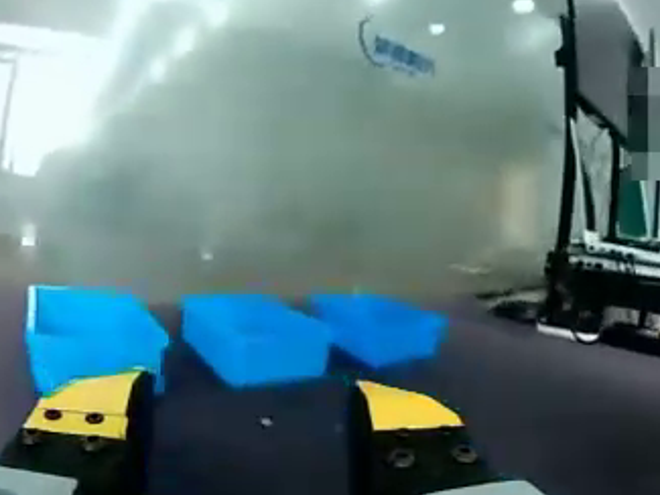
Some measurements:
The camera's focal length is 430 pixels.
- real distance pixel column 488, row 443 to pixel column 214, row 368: 264 mm
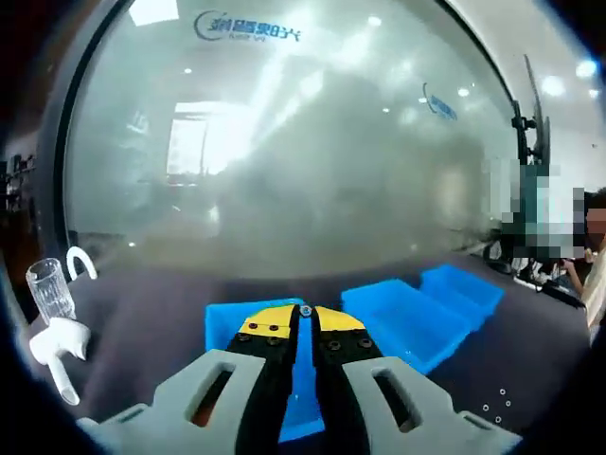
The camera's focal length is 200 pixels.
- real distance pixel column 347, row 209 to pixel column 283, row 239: 154 mm
